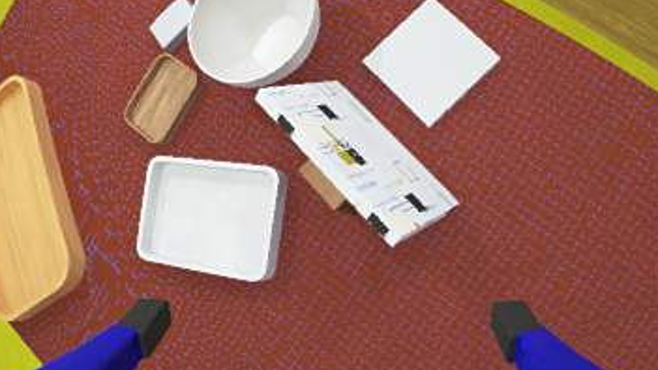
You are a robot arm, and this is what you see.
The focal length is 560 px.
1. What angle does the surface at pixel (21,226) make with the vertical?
~90°.
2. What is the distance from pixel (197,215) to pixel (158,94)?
~158mm.
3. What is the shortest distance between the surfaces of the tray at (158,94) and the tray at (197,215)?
~19mm.
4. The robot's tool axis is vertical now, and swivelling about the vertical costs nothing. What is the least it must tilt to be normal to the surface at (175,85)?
~0°.
